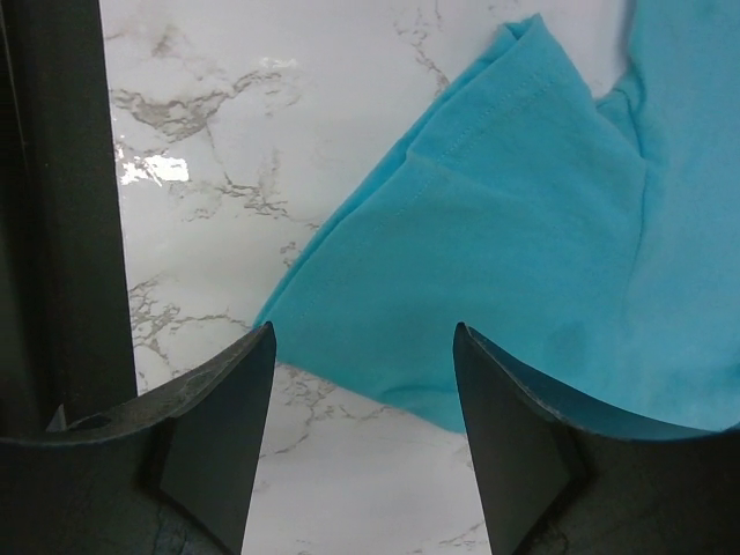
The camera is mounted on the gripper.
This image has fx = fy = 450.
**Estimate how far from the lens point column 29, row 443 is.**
Approx. 46 millimetres

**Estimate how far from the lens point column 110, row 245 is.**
Approx. 159 millimetres

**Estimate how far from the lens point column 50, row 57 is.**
Approx. 135 millimetres

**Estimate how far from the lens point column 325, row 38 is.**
Approx. 148 millimetres

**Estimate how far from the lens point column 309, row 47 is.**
Approx. 148 millimetres

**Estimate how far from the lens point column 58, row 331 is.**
Approx. 167 millimetres

